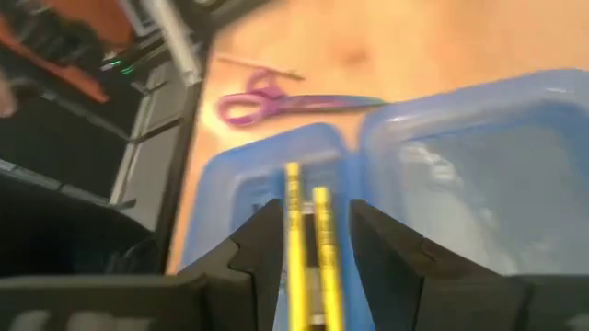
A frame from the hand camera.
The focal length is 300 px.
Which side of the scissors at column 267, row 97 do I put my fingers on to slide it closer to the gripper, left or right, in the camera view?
left
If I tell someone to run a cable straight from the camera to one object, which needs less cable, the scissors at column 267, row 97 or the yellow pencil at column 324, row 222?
the yellow pencil
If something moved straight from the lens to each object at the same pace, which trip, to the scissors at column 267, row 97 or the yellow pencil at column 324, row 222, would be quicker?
the yellow pencil
